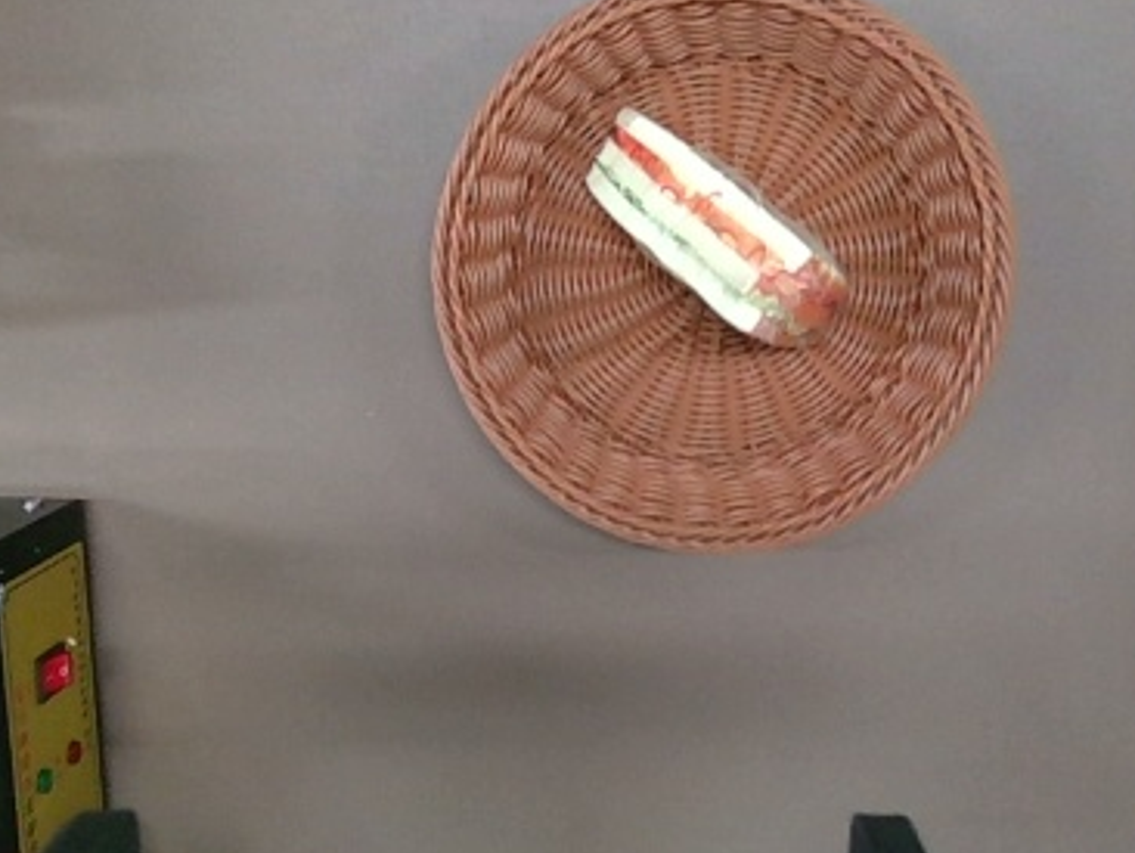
Of the sandwich and the round reddish-brown wicker basket at (x=522, y=355), the more compact one in real life is the sandwich.
The sandwich sits, compared with the round reddish-brown wicker basket at (x=522, y=355), to the right in the photo.
Sliding the round reddish-brown wicker basket at (x=522, y=355) over to the sandwich would move it in the image in this vertical direction: up.
